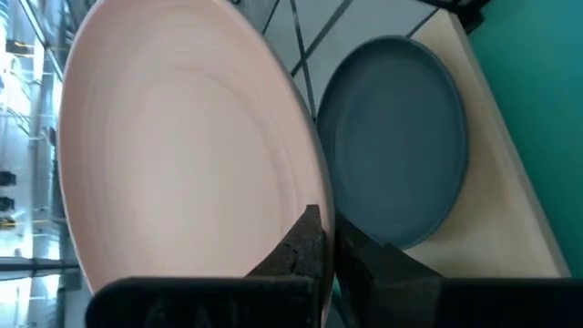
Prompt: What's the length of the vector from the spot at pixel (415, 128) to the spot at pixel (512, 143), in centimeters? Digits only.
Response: 7.4

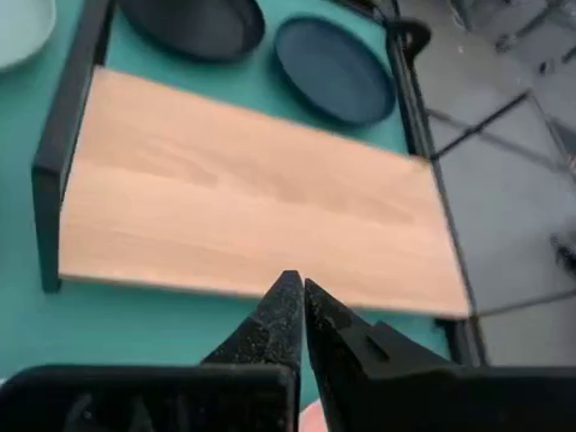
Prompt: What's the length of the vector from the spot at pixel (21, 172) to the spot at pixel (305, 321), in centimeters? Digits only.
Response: 31.4

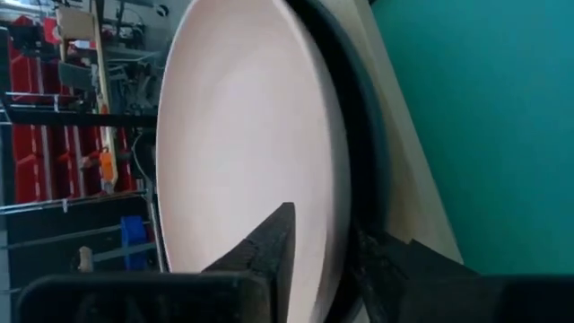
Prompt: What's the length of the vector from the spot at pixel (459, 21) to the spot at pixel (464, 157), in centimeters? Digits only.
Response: 6.3

